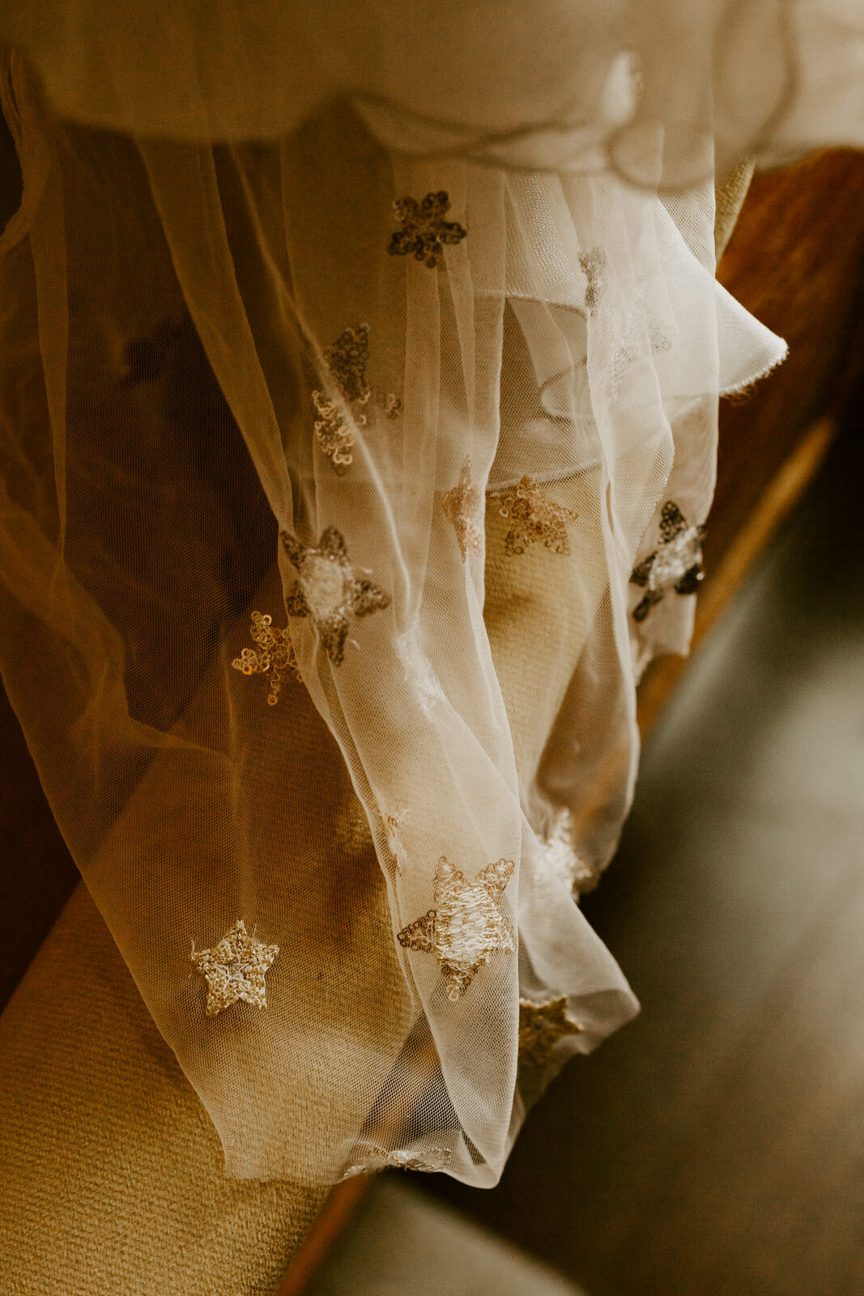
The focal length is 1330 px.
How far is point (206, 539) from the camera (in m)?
0.395
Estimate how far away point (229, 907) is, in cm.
38.2
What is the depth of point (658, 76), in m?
0.286
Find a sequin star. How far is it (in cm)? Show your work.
Pixel: (329, 589)
Edges: (287, 531), (343, 658)
Size in the image = √((343 − 287)² + (658 − 531)²) = 139 px
True size ≈ 3.8 cm
Depth = focal length × true size / size in the image = 1330 × 3.8 / 139 = 36.4 cm
